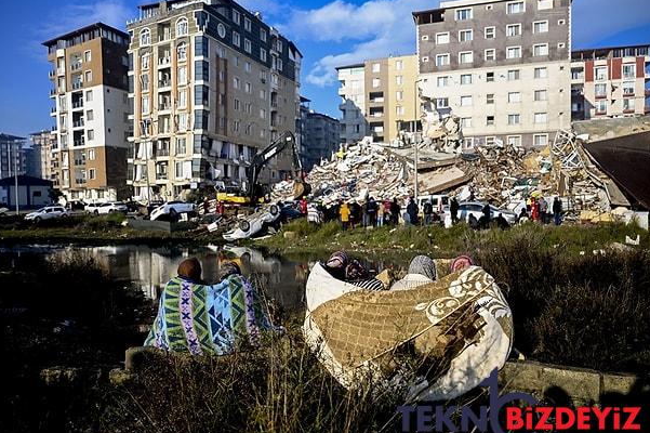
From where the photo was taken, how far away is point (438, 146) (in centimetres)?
3660

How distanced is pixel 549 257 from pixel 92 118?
203 feet

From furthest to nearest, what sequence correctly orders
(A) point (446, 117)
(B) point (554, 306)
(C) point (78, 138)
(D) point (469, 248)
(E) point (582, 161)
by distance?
(C) point (78, 138) > (A) point (446, 117) > (E) point (582, 161) > (D) point (469, 248) > (B) point (554, 306)

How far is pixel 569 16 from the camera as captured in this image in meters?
49.2

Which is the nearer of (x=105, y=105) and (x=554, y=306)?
(x=554, y=306)

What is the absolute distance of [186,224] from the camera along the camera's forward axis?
92.0 feet

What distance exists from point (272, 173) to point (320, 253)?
43.5 meters

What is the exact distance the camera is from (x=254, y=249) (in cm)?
2143

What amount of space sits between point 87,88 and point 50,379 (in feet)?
208

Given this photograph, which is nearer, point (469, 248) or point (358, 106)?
point (469, 248)

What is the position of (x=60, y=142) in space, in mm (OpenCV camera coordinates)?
(-35237, -9851, 61486)

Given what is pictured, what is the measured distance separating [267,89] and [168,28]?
14930 millimetres

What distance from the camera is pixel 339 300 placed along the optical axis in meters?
4.05

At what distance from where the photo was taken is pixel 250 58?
2308 inches

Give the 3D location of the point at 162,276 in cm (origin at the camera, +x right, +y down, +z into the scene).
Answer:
(-512, 189, 1461)

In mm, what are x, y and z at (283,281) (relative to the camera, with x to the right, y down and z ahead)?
(-1174, 1869, 13248)

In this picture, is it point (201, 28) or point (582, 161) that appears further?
point (201, 28)

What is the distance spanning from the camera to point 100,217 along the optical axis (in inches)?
1290

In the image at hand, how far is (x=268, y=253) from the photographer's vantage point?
2001 cm

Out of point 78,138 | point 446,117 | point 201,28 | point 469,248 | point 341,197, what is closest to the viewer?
point 469,248

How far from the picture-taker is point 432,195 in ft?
95.4

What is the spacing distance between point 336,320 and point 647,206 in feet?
29.0

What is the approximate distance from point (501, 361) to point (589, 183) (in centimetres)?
2495
